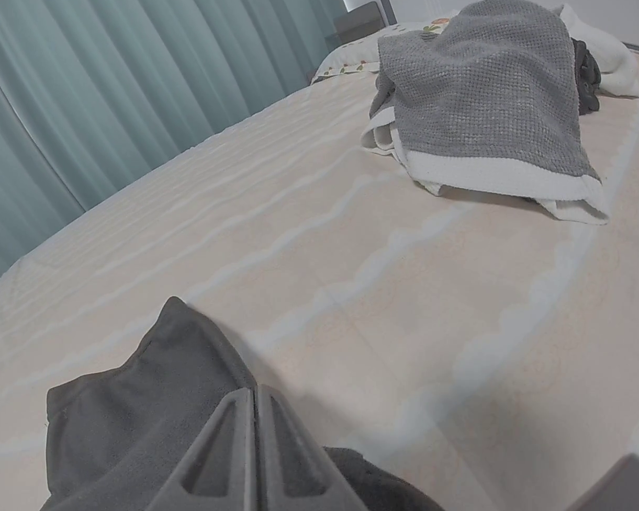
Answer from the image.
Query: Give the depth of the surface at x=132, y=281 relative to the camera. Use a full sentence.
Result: The surface at x=132, y=281 lies at roughly 237 millimeters from the camera.
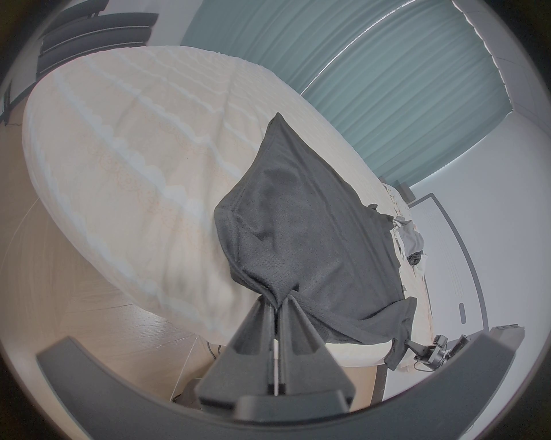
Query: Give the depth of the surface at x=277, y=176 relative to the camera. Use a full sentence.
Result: The surface at x=277, y=176 lies at roughly 202 millimeters from the camera.
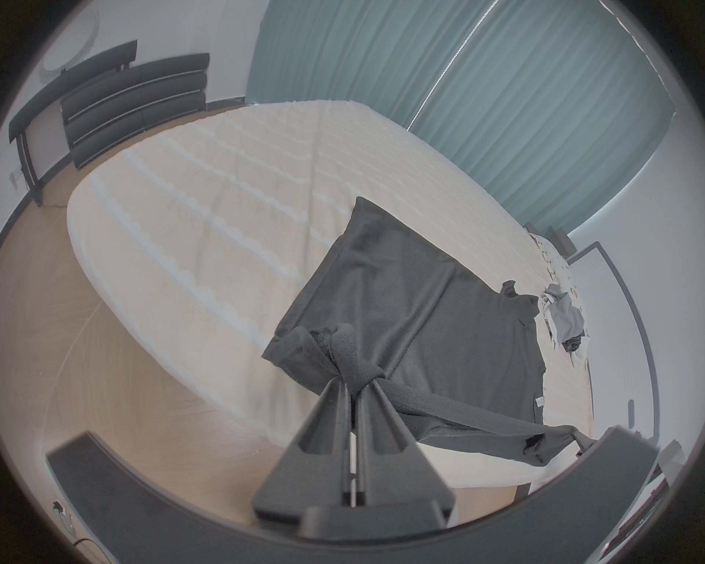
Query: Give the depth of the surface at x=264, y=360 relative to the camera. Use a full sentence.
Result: The surface at x=264, y=360 lies at roughly 159 millimeters from the camera.
